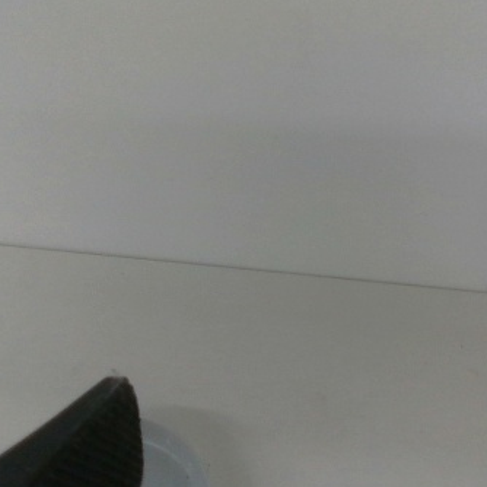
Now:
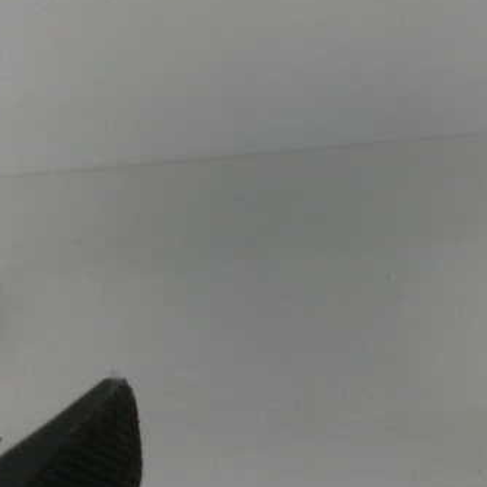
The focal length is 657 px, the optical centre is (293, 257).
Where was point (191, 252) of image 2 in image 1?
[428, 448]
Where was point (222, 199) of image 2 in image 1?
[455, 363]
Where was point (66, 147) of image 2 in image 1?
[306, 262]
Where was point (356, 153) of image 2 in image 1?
out of view
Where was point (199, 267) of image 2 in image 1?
[436, 475]
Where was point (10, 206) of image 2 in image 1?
[255, 322]
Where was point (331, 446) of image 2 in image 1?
out of view
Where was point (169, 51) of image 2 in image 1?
[427, 207]
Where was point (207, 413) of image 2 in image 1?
out of view
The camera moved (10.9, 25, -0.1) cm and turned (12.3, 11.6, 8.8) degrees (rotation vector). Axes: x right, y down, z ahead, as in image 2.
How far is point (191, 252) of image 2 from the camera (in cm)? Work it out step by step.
Match in image 1: (428, 448)
Lens distortion: small
Corrected for the turn = (428, 448) rotated by (-12.3, -11.6, -8.8) degrees = (339, 591)
Disparity in y = 591 - 252 = 339 px
Pixels from centre = 591 - 257 = 334 px
Depth = (focal length * move down - pixels from centre * move ahead) / disparity = (657 * 25 - 334 * (-0.1)) / 339 = (16425 - (-33.4)) / 339 = 16458.4 / 339 = 48.5 cm
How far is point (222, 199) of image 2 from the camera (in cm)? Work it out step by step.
Match in image 1: (455, 363)
Lens distortion: small
Corrected for the turn = (455, 363) rotated by (-12.3, -11.6, -8.8) degrees = (349, 492)
Disparity in y = 492 - 199 = 293 px
Pixels from centre = 492 - 257 = 235 px
Depth = (focal length * move down - pixels from centre * move ahead) / disparity = (657 * 25 - 235 * (-0.1)) / 293 = (16425 - (-23.5)) / 293 = 16448.5 / 293 = 56.1 cm
